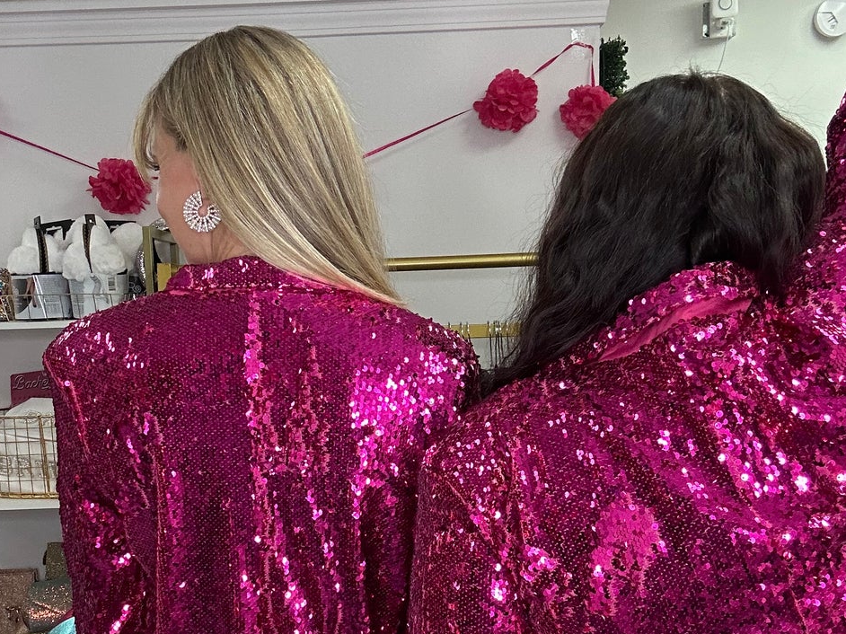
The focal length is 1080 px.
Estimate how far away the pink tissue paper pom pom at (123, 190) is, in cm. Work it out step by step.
Edges: (89, 187), (149, 187)
Actual size ≈ 12.9 cm
Apparent size = 149 - 89 = 60 px
Depth = focal length × actual size / apparent size = 1080 × 12.9 / 60 = 232.2 cm
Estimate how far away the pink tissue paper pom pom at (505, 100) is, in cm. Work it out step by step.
Edges: (474, 101), (537, 101)
Actual size ≈ 13.7 cm
Apparent size = 537 - 474 = 63 px
Depth = focal length × actual size / apparent size = 1080 × 13.7 / 63 = 234.9 cm
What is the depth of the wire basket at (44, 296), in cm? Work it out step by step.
Edges: (13, 296), (70, 296)
Actual size ≈ 12.4 cm
Apparent size = 70 - 13 = 57 px
Depth = focal length × actual size / apparent size = 1080 × 12.4 / 57 = 234.9 cm
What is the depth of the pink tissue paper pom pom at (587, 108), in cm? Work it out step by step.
Edges: (601, 86), (566, 128)
Actual size ≈ 11.9 cm
Apparent size = √((601 - 566)² + (128 - 86)²) = 55 px
Depth = focal length × actual size / apparent size = 1080 × 11.9 / 55 = 233.7 cm
